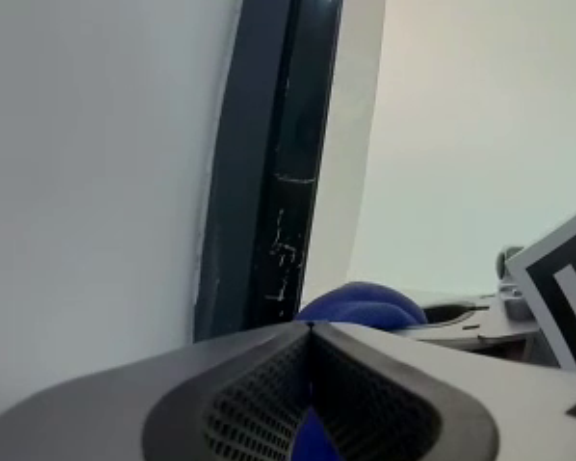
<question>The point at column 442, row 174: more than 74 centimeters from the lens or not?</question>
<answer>nope</answer>
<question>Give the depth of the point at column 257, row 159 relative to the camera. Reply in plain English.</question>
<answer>19.8 centimeters from the camera.</answer>
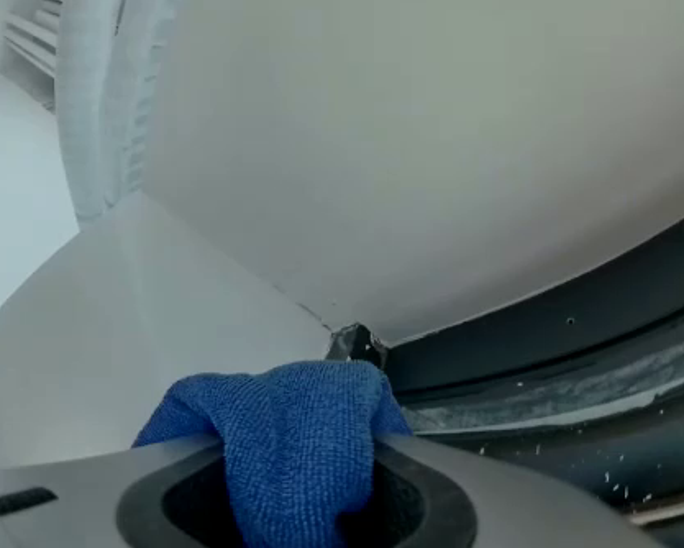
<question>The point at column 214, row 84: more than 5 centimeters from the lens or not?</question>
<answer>yep</answer>
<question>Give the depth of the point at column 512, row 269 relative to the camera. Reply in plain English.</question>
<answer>16.5 centimeters from the camera.</answer>
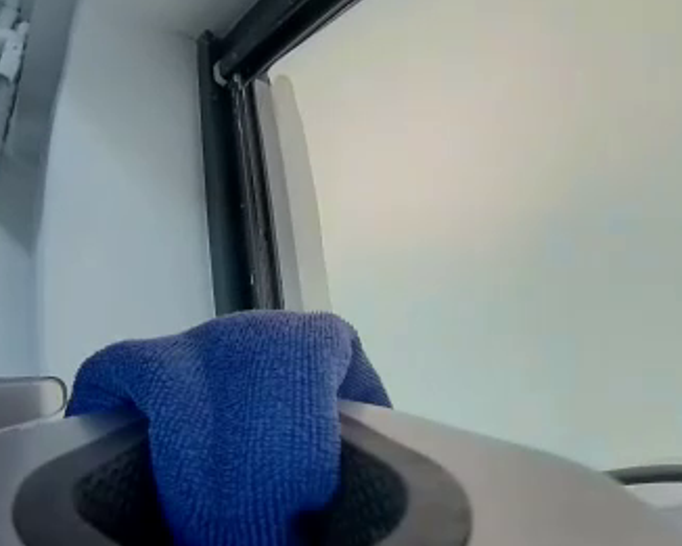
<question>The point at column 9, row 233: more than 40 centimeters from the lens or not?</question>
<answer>yep</answer>
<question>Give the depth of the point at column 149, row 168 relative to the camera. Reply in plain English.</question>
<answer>41.1 centimeters from the camera.</answer>
